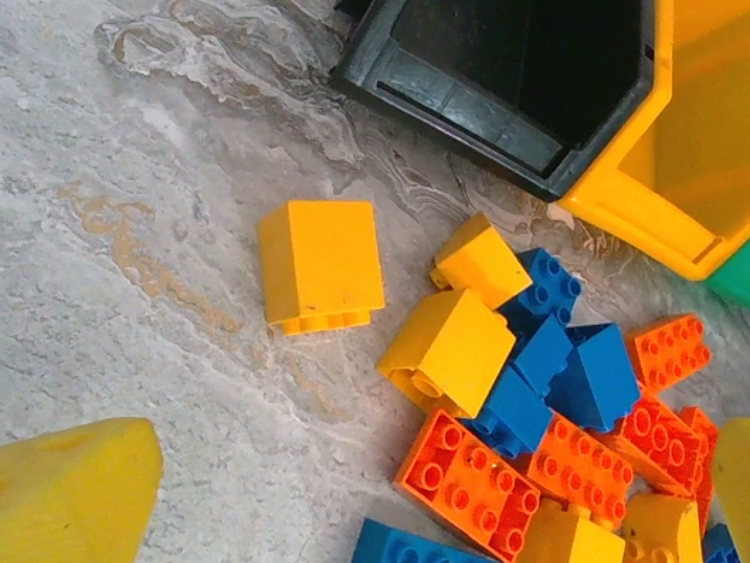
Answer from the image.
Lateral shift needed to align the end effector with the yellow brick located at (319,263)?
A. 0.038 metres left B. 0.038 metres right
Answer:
A
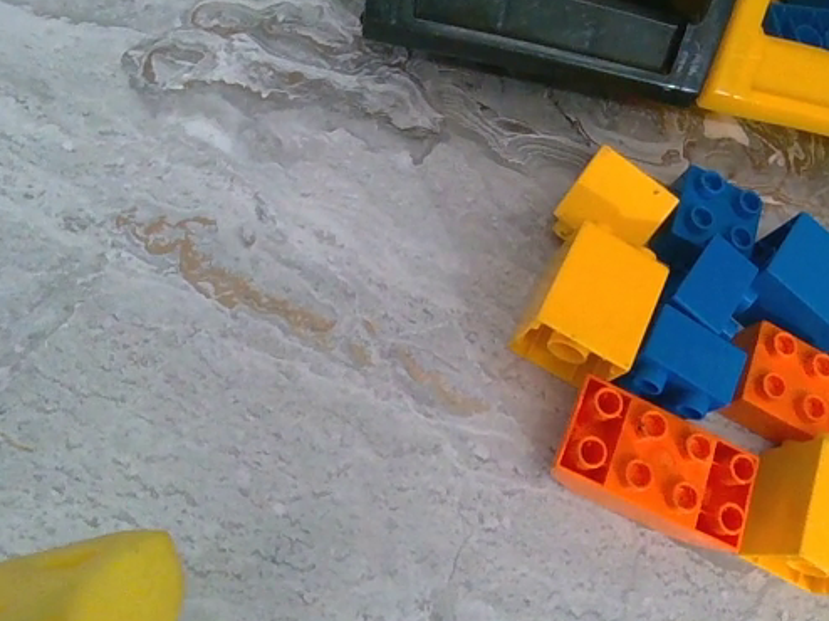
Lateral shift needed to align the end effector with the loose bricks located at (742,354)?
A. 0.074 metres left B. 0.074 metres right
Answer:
B
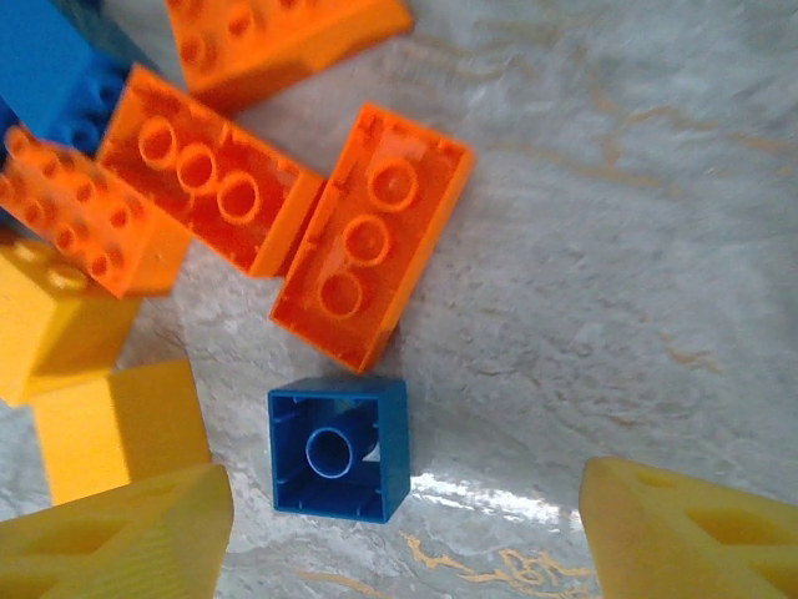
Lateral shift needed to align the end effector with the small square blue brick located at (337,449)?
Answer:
0.018 metres left.
